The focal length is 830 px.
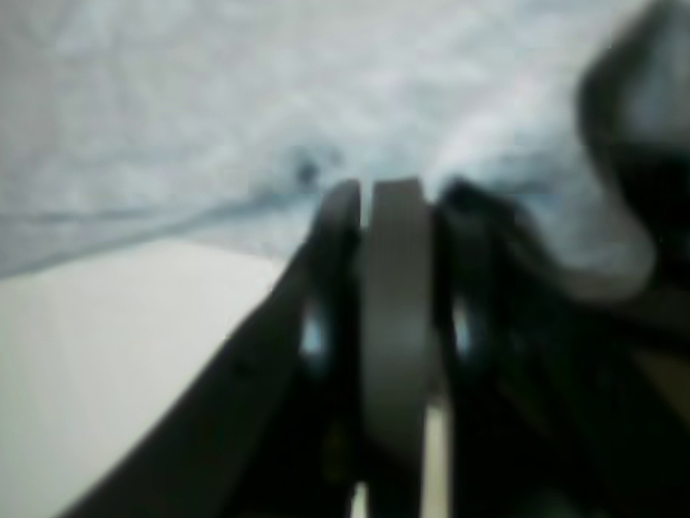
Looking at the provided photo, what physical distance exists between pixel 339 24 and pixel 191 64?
0.198ft

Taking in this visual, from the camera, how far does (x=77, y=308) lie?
30.8cm

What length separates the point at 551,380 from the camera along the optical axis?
78 millimetres

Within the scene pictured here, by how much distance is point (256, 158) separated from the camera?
23.4cm

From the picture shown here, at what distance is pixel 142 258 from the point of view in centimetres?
27.8

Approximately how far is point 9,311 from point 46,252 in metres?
0.039

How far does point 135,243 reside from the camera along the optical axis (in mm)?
281

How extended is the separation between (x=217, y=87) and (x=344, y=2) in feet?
0.170

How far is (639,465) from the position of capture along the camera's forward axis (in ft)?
0.221

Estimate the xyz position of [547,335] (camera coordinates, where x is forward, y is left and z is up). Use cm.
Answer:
(8.5, -2.1, -0.8)

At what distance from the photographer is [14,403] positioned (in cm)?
34.6

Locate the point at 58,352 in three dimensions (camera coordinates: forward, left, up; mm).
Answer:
(319, 106, -35)

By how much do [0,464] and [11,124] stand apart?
14.1 centimetres

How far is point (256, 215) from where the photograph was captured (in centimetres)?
23.9

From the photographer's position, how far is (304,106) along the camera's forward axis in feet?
0.720

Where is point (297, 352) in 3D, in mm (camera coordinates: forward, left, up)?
(85, 5, -10)

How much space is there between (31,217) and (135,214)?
6.5cm
